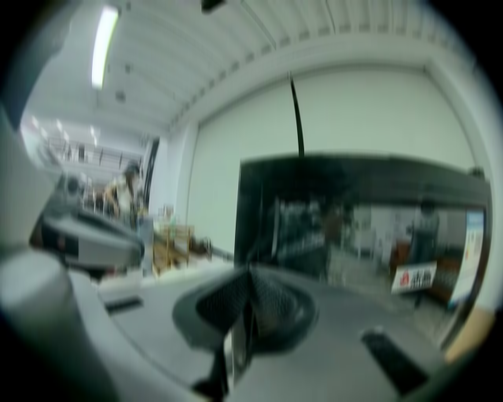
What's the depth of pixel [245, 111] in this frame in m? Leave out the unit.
1.27

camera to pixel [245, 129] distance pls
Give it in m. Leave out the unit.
1.24

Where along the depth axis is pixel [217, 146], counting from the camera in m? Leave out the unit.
1.49

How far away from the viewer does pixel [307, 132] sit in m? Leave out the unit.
0.89

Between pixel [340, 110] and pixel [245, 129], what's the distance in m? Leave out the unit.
0.99

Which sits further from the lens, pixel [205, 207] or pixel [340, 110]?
pixel [205, 207]

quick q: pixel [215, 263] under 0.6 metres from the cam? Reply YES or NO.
NO

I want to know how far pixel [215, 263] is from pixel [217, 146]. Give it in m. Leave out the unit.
1.50

